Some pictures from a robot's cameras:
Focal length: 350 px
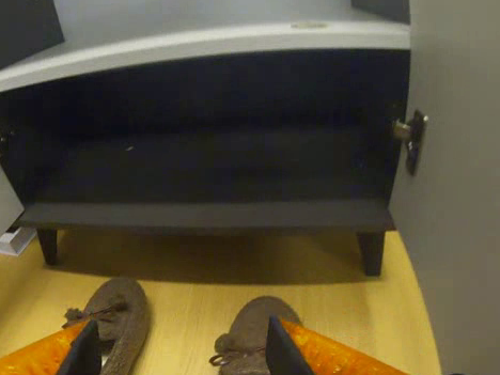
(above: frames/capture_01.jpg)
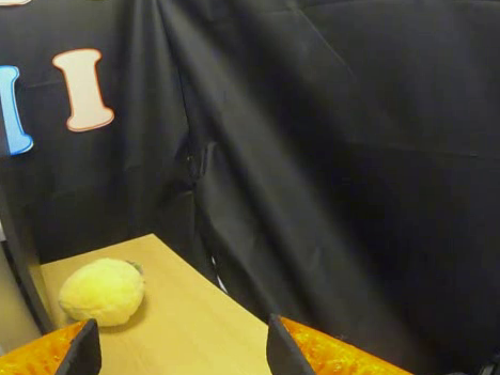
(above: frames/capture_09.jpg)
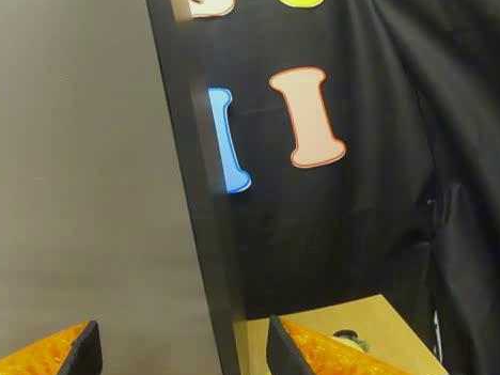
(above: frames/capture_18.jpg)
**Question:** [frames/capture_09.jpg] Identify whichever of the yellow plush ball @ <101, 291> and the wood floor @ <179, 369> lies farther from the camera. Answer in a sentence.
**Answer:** Of the pair the yellow plush ball @ <101, 291> and the wood floor @ <179, 369>, the one farther out is the yellow plush ball.

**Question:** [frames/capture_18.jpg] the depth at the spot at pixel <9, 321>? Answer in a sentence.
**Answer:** The spot at pixel <9, 321> appears at a camera distance of 8.3 in.

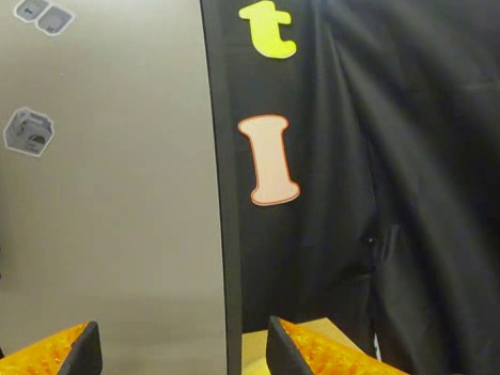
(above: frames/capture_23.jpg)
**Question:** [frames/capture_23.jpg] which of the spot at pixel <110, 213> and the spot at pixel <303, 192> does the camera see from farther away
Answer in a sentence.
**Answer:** Of the spot at pixel <110, 213> and the spot at pixel <303, 192>, the more remote from the camera is the spot at pixel <303, 192>.

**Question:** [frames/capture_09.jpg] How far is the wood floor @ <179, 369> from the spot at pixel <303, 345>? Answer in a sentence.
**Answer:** The vector from the wood floor @ <179, 369> to the spot at pixel <303, 345> has a length of 19.7 in.

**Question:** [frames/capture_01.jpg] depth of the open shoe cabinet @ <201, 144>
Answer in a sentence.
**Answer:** The distance between the lens and the open shoe cabinet @ <201, 144> is 19.4 in.

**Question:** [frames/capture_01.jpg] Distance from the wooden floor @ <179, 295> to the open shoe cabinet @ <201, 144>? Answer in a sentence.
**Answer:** As the crow flies, the open shoe cabinet @ <201, 144> to the wooden floor @ <179, 295> is 9.6 in.

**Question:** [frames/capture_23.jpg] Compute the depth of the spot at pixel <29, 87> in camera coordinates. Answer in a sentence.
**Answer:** The depth of the spot at pixel <29, 87> is 9.2 in.

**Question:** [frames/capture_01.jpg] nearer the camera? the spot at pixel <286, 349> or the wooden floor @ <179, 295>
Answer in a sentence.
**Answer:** Of the spot at pixel <286, 349> and the wooden floor @ <179, 295>, the camera is closer to the spot at pixel <286, 349>.

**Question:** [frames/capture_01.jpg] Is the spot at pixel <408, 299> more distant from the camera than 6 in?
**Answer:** Yes.

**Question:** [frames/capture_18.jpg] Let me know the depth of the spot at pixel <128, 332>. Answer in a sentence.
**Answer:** Judging by eye, the spot at pixel <128, 332> is 9.3 in from the camera.

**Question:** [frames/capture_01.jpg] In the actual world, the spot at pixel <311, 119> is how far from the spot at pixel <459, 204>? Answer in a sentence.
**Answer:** Between the spot at pixel <311, 119> and the spot at pixel <459, 204>, the distance is 14.5 in.

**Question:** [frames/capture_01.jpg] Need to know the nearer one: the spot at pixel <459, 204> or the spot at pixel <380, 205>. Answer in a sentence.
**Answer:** From the camera's viewpoint, the closer of the spot at pixel <459, 204> and the spot at pixel <380, 205> is the spot at pixel <459, 204>.

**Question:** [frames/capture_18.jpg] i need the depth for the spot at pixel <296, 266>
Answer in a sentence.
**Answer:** Relative to the camera, the spot at pixel <296, 266> sits at a depth of 38.1 in.

